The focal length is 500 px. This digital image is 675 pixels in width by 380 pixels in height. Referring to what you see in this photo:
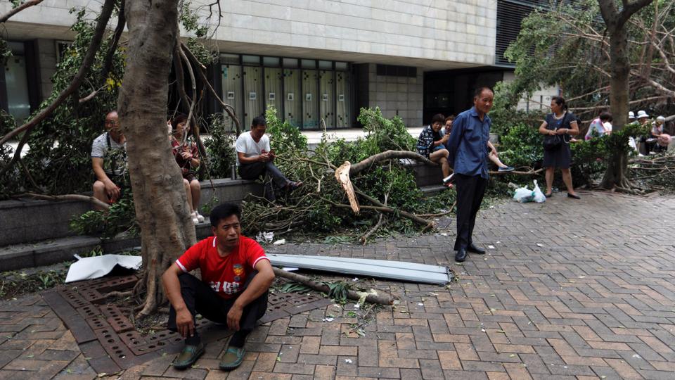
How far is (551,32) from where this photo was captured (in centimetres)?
1355

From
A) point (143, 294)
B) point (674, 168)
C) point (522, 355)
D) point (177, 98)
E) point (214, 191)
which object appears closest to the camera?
point (522, 355)

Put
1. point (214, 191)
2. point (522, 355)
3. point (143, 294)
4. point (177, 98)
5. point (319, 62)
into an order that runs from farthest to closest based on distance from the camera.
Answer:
1. point (319, 62)
2. point (177, 98)
3. point (214, 191)
4. point (143, 294)
5. point (522, 355)

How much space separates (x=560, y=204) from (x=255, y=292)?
23.5ft

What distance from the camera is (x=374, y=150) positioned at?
26.7 ft

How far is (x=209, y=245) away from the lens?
361cm

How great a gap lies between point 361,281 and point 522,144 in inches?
268

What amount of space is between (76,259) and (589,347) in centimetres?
489

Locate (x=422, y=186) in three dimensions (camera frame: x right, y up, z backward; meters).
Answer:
(1.56, 0.06, -9.26)

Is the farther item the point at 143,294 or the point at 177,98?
the point at 177,98

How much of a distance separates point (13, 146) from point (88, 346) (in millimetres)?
3613

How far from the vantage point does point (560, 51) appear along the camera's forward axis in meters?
13.9

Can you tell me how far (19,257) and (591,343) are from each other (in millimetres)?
5188

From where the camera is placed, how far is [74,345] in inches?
142

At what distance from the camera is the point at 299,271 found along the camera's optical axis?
518 centimetres

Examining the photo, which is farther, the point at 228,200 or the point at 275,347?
the point at 228,200

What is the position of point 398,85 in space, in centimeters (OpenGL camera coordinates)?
(275, 473, -2277)

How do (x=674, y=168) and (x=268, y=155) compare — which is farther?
(x=674, y=168)

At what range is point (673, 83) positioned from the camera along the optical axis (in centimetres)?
1459

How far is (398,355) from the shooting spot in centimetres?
349

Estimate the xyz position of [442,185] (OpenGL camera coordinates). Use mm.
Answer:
(1993, 87, -9539)

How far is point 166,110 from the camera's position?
13.4ft

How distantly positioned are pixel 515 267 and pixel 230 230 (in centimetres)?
341
